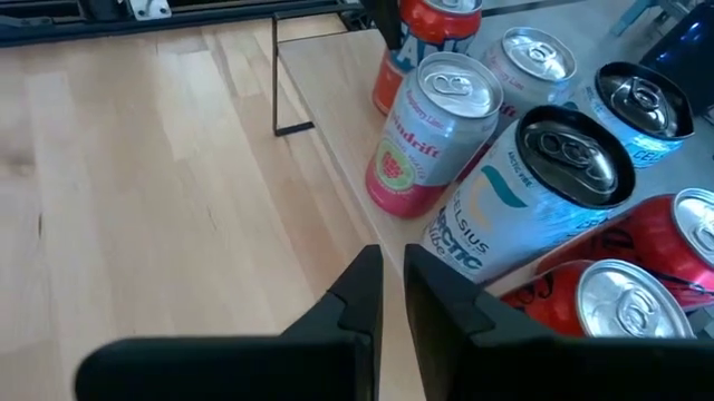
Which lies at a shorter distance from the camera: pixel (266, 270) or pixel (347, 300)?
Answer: Pixel (347, 300)
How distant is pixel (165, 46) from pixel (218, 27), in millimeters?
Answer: 91 millimeters
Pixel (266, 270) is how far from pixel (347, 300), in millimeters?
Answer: 358 millimeters
